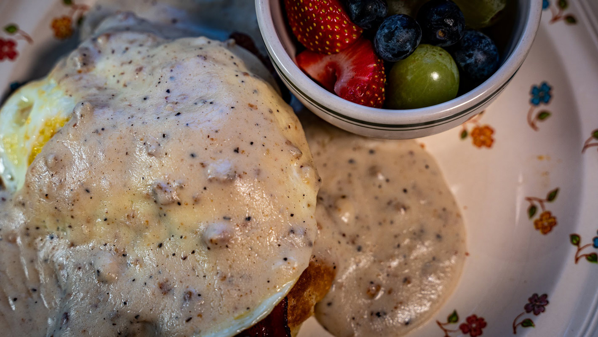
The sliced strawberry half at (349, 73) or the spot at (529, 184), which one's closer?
sliced strawberry half at (349, 73)
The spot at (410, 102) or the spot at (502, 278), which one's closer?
spot at (410, 102)
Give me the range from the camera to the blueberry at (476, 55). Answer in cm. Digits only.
16.8
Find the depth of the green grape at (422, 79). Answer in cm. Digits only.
16.4
